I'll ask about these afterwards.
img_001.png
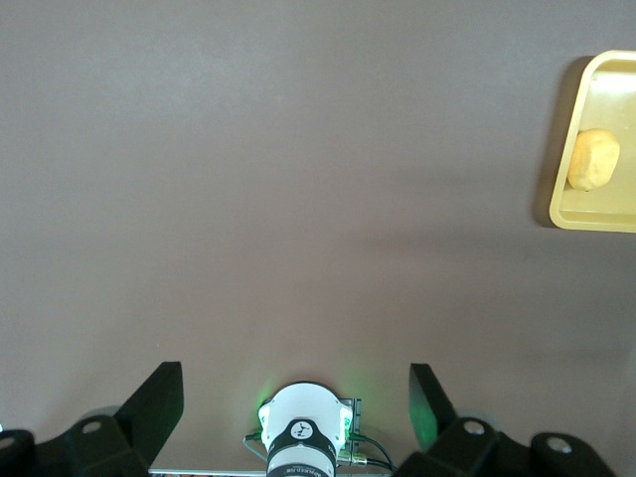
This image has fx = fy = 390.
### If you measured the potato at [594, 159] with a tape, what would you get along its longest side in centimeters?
The actual length of the potato at [594, 159] is close to 9.2 cm.

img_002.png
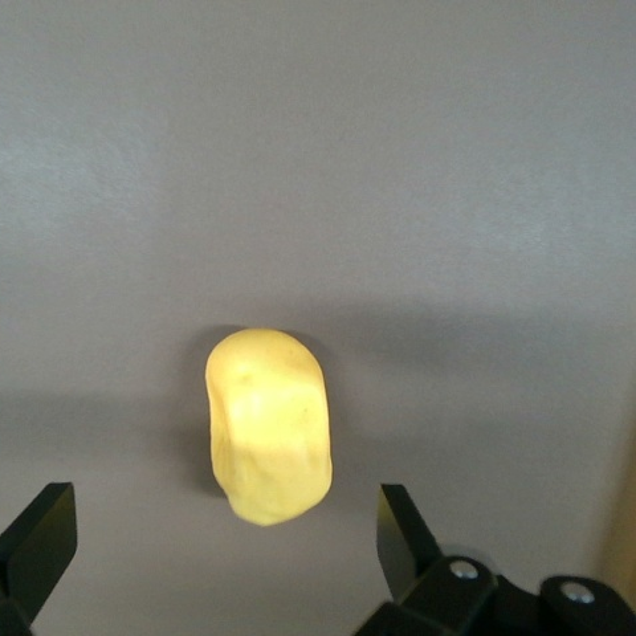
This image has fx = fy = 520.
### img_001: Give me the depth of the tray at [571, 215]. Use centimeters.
The scene depth at the tray at [571, 215] is 63.1 cm.

